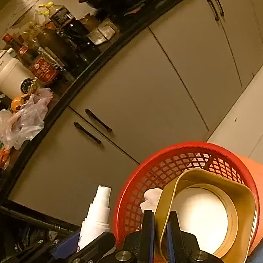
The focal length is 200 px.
### Depth to the basket at (147, 177), please.
a) 315 mm b) 554 mm
a

### Depth to the square gold paper bowl at (209, 219), please.
a) 125 mm b) 502 mm c) 63 mm d) 251 mm
a

### Depth to pixel (201, 185), please.
a) 204 mm b) 89 mm c) 135 mm
c

### Depth to the bottle at (97, 216), please.
a) 321 mm b) 183 mm
b

